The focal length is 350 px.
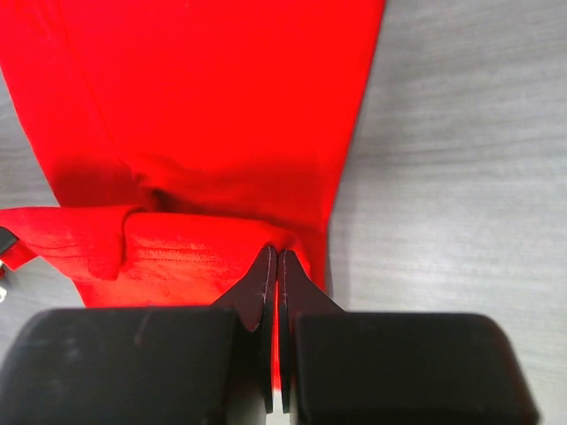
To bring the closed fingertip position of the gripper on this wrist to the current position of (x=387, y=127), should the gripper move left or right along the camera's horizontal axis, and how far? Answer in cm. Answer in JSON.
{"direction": "right", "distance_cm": 5.2}

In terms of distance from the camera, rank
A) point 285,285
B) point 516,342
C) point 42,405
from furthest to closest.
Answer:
1. point 516,342
2. point 285,285
3. point 42,405

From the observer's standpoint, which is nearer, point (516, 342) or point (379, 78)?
point (379, 78)

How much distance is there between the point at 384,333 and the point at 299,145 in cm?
15.9

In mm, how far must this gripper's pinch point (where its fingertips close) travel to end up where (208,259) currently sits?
49

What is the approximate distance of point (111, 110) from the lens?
238mm

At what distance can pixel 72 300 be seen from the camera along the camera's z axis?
397mm

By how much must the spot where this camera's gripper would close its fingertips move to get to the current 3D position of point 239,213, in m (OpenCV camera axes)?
(-0.025, -0.017, 0.067)

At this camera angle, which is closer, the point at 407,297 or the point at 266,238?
the point at 266,238

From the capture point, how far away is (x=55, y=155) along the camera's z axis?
274 millimetres

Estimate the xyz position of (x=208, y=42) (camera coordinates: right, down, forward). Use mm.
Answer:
(-41, -91, 185)

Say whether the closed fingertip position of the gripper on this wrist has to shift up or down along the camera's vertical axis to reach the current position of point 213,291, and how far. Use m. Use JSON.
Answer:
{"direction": "down", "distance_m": 0.028}

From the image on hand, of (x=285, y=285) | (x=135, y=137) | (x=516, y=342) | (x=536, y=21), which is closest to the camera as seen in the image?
(x=285, y=285)

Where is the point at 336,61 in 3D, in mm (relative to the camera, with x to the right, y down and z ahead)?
(24, -70, 161)

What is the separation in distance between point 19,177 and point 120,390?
1.304 ft

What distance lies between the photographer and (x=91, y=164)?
267 mm

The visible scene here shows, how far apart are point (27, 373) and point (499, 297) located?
19.9 centimetres

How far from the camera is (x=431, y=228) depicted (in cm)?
17.7

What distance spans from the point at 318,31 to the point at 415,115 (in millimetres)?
59

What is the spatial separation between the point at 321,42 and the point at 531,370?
0.20m

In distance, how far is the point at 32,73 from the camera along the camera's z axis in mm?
252

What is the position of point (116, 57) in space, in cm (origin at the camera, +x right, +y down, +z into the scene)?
(-10.7, -9.8, 21.8)

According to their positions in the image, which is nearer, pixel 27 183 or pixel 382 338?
pixel 382 338

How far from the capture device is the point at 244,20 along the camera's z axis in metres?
0.17

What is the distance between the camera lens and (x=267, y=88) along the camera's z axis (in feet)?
0.59

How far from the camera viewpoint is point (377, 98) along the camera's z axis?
16.4 centimetres

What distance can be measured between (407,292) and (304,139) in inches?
4.12
